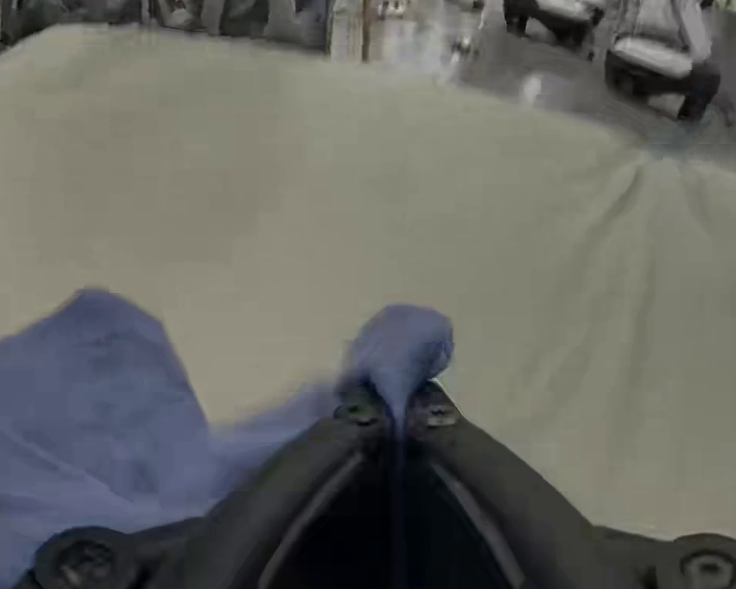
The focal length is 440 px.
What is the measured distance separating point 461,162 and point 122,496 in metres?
0.51

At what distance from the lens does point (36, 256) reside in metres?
0.37

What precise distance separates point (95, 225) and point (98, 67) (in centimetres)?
50.6

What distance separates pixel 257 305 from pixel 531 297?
0.803 ft

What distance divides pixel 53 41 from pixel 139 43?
29.3 centimetres

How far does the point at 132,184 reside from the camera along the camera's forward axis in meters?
0.45

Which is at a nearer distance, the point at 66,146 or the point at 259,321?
the point at 259,321

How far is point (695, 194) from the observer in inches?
21.31

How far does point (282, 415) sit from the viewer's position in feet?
1.00

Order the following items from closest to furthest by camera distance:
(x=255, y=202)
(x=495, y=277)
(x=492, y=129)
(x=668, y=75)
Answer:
(x=495, y=277) → (x=255, y=202) → (x=492, y=129) → (x=668, y=75)

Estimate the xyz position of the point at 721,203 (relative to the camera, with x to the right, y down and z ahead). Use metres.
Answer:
(0.549, -0.113, 0.530)

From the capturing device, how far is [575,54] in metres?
2.51

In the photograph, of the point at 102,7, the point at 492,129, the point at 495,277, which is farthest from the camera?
the point at 102,7

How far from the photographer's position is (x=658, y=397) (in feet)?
1.06

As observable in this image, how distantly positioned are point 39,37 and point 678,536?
1482mm

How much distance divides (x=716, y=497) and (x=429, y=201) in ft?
1.33

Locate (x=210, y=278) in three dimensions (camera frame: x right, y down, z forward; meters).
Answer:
(-0.139, -0.010, 0.379)

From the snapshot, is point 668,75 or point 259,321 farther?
point 668,75

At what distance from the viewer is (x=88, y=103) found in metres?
0.58

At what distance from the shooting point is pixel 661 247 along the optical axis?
452 millimetres

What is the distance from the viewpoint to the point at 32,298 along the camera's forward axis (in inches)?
13.18

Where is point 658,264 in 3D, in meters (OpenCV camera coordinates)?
(0.328, -0.020, 0.432)
